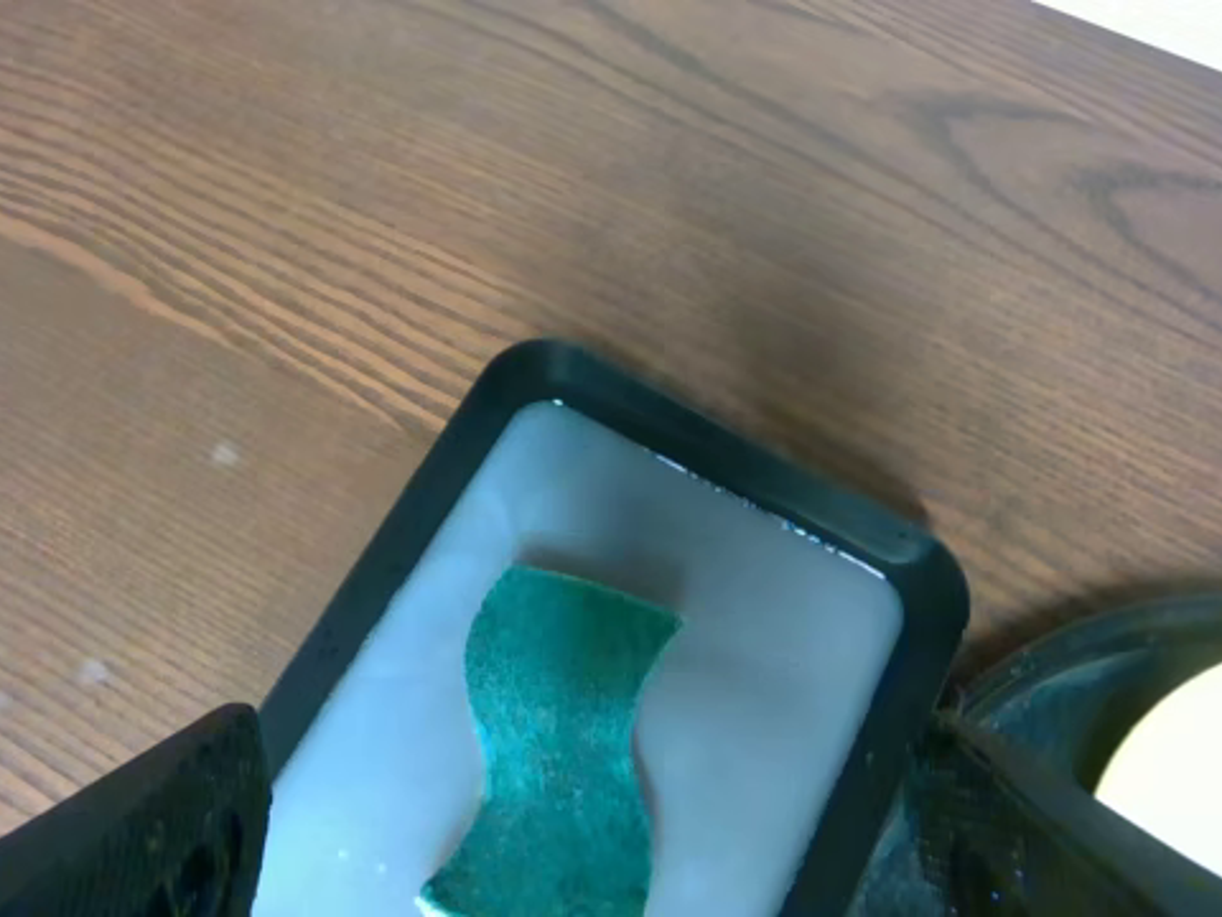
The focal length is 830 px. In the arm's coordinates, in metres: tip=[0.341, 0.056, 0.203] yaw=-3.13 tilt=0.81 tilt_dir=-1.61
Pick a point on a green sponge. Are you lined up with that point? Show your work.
Green sponge: at (551, 857)
Where the gripper would land if it went straight down: (555, 760)
Gap right in the image ≈ 0.000 m
Gap up in the image ≈ -0.028 m
Image right, in the arm's axes = (cos(yaw), sin(yaw)) = (cos(-3.13), sin(-3.13)) = (-1.000, -0.012)
Image up, in the arm's axes = (-sin(yaw), cos(yaw)) = (0.012, -1.000)
Move = gap right * image right + gap up * image up = 0.000 * (-1.000, -0.012) + (-0.028) * (0.012, -1.000) = (0.000, 0.028) m
New position = tip + move = (0.341, 0.056) + (0.000, 0.028) = (0.341, 0.084) m
Length of the move = sqrt(0.000^2 + 0.028^2) = 0.028 m
Lined up (within 0.02 m)? 0.028 >= 0.02, so no
